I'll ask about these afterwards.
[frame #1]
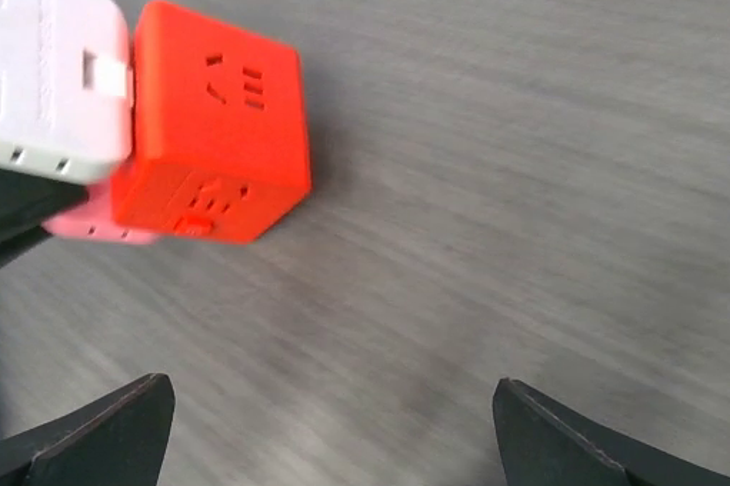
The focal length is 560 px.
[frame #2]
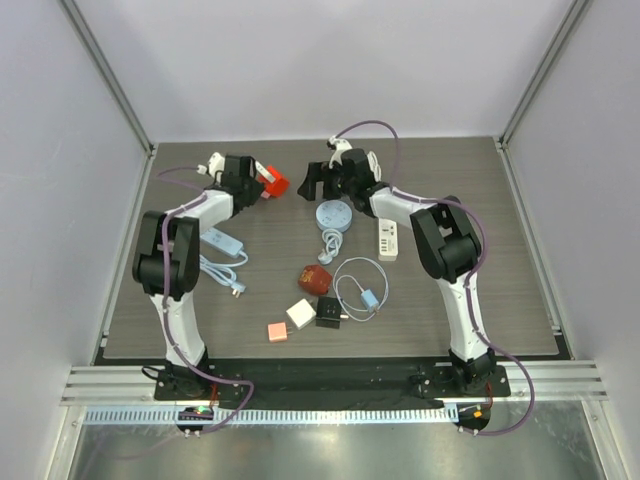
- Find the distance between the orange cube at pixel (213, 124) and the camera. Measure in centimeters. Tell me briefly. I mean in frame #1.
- Somewhere near 18.7 cm.
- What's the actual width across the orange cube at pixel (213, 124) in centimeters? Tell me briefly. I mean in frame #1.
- Close to 6.1 cm.
